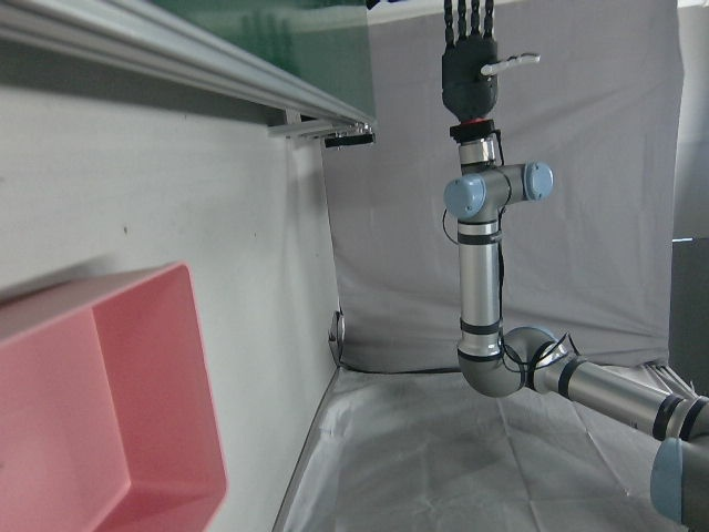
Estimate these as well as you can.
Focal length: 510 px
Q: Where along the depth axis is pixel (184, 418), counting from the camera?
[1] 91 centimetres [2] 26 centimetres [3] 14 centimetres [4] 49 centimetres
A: [4] 49 centimetres
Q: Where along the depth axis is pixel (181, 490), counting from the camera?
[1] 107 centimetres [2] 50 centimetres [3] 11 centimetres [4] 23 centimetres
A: [2] 50 centimetres
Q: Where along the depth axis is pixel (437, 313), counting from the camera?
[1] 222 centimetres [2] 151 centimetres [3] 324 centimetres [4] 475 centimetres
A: [2] 151 centimetres
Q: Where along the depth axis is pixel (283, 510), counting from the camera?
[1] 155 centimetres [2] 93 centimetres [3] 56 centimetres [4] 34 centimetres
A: [2] 93 centimetres
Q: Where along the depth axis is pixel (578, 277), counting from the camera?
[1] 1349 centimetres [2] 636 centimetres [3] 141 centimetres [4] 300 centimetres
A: [3] 141 centimetres
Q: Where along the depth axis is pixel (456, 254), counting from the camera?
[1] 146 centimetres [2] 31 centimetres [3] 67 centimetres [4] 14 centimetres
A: [1] 146 centimetres
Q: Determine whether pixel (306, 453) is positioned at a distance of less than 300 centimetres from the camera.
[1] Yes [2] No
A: [1] Yes
